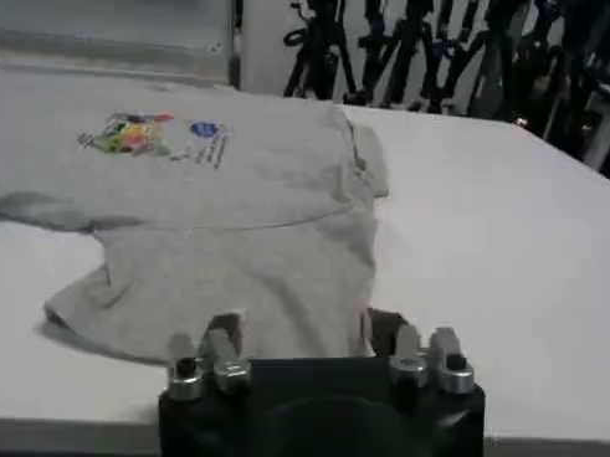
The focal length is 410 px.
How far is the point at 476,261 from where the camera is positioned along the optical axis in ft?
1.058

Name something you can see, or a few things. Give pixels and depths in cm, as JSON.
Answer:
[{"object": "T-shirt", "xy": [218, 250], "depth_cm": 29.0}, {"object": "tabletop", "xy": [542, 262], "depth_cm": 33.2}]

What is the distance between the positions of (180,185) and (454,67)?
4.155 ft

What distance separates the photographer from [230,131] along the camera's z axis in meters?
0.500

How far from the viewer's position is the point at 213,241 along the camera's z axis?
29.7cm

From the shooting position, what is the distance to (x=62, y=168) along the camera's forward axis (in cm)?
36.3

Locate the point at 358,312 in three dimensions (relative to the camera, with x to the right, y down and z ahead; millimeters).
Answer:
(32, 51, 250)

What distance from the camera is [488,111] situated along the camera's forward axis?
4.179 ft

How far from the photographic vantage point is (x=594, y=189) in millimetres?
491

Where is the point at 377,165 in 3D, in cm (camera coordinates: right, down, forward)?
(7.9, -6.9, 45.8)

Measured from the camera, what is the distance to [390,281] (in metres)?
0.287

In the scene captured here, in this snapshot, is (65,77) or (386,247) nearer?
(386,247)

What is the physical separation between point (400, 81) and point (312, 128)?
816 mm

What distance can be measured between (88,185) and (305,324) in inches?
9.05

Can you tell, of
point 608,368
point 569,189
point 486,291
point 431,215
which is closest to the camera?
point 608,368

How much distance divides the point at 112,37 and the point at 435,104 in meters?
1.034

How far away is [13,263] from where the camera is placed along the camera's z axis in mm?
252

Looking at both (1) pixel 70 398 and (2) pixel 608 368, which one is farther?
(2) pixel 608 368
